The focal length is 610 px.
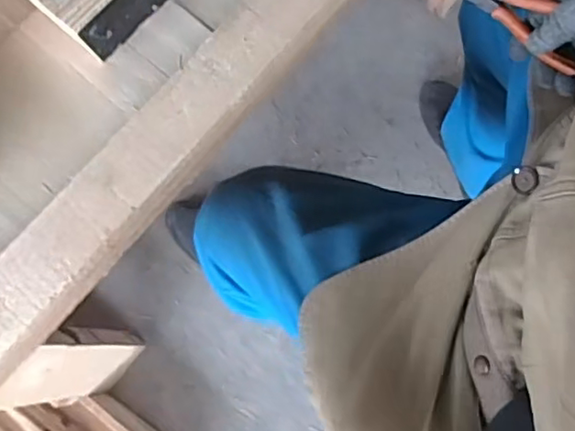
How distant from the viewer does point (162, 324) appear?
1.112 m

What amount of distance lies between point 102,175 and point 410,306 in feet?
0.860

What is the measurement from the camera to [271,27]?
0.505m

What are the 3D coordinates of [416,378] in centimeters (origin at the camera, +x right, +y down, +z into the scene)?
(9.9, 11.8, 46.2)

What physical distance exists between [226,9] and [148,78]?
0.090 metres

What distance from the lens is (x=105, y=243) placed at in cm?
49.5

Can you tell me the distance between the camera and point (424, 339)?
1.504 ft

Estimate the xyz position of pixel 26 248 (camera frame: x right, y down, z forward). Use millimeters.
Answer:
(-196, 21, 499)

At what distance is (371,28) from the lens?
1.144 metres

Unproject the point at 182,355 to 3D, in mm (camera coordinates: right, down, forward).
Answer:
(-167, 225, 1079)

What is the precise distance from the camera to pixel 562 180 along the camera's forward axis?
0.280m

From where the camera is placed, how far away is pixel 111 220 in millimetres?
494

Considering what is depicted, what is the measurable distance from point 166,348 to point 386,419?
67.7cm

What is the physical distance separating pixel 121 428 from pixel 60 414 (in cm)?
9.6

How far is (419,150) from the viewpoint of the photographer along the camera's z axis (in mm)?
1085

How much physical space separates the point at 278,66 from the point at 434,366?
26.7 centimetres

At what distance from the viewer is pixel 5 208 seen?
20.66 inches

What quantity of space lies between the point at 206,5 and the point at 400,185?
61.7 centimetres
